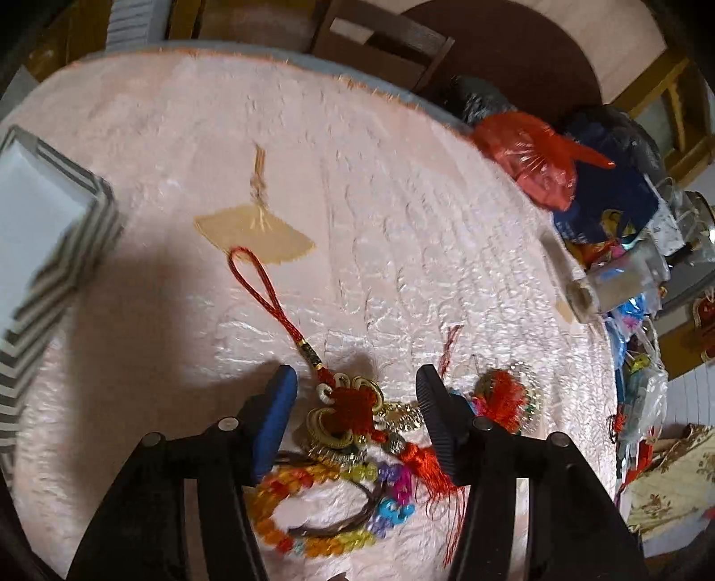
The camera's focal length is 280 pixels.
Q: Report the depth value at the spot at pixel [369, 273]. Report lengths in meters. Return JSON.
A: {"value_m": 0.173}
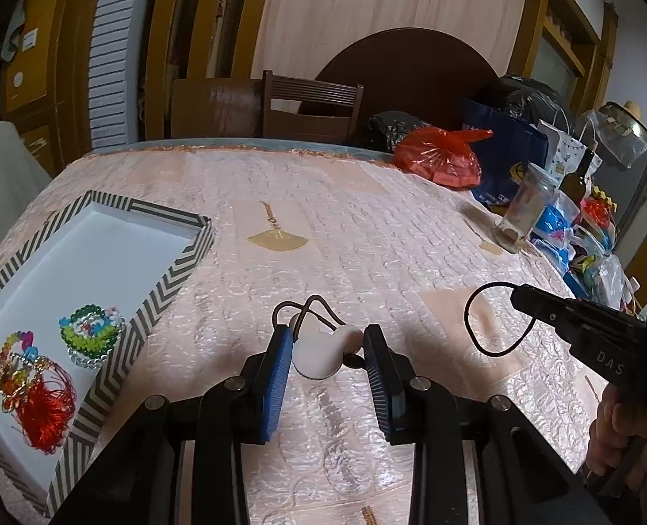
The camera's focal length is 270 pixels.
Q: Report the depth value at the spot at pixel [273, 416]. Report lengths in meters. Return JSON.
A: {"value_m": 0.076}
